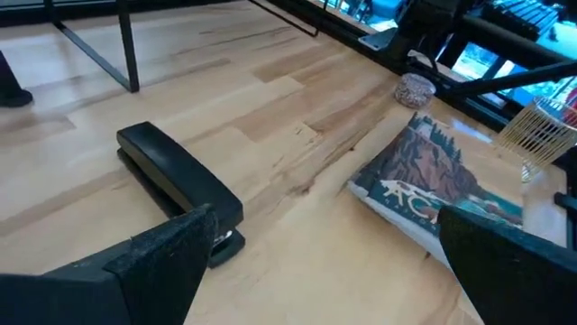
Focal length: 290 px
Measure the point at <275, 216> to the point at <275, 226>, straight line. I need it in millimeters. 11
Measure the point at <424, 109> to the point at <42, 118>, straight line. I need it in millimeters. 542
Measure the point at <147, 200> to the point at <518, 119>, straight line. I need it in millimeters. 544
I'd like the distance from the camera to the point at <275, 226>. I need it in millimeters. 284
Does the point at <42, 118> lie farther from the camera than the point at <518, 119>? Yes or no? no
